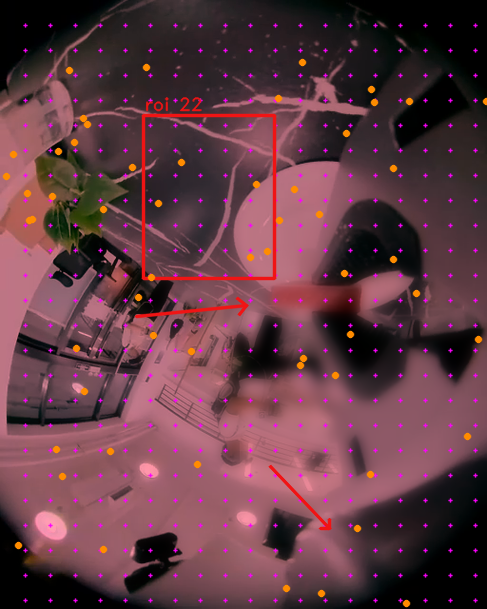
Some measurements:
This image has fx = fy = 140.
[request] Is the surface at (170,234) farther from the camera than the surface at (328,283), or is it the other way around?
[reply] the surface at (170,234)
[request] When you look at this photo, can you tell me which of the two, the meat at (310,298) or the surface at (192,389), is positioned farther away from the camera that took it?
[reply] the surface at (192,389)
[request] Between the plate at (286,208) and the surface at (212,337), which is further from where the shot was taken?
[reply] the surface at (212,337)
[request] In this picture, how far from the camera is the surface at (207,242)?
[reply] 159 millimeters
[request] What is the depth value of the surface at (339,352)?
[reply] 62 millimeters
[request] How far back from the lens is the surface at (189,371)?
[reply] 4304 millimeters
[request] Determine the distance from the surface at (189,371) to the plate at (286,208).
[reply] 5156 millimeters
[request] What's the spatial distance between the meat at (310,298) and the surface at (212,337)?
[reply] 4783 millimeters
